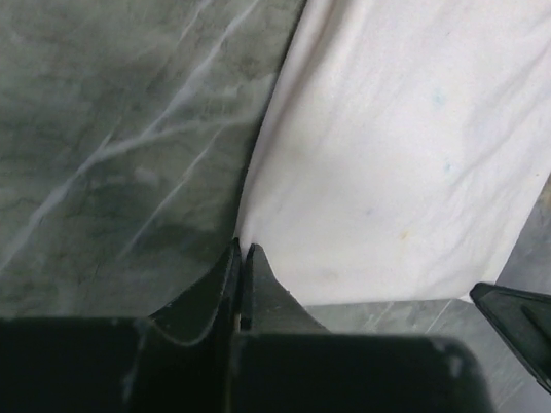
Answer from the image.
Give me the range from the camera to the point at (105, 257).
approx. 13.3 cm

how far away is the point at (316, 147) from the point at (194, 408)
approx. 11.9 cm

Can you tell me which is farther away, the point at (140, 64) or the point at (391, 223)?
the point at (391, 223)

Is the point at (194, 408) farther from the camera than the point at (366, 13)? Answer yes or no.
no

